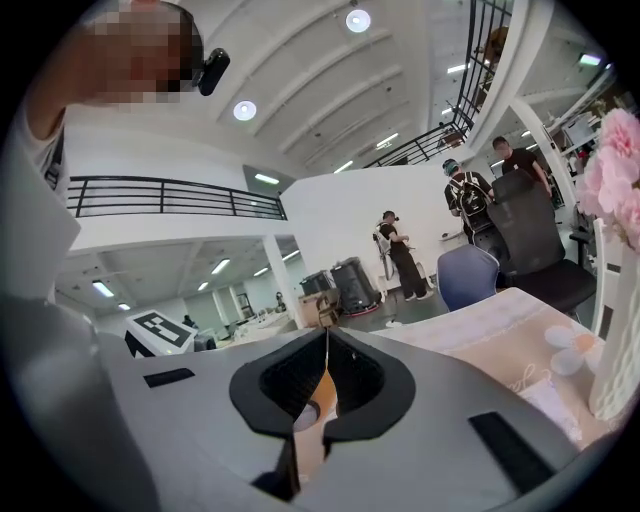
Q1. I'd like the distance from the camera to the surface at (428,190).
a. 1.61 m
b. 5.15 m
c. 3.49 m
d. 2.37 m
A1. d

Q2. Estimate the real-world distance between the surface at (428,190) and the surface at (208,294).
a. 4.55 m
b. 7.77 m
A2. b

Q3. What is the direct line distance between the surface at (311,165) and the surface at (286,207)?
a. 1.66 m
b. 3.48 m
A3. b

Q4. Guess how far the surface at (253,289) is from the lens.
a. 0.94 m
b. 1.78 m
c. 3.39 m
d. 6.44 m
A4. d

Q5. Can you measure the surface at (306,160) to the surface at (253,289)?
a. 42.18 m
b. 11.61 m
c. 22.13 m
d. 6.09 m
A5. d

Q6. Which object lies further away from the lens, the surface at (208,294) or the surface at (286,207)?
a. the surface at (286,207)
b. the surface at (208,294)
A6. b

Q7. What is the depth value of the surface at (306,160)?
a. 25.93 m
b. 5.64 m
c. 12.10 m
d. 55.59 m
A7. b

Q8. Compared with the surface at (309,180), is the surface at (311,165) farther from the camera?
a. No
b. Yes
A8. b

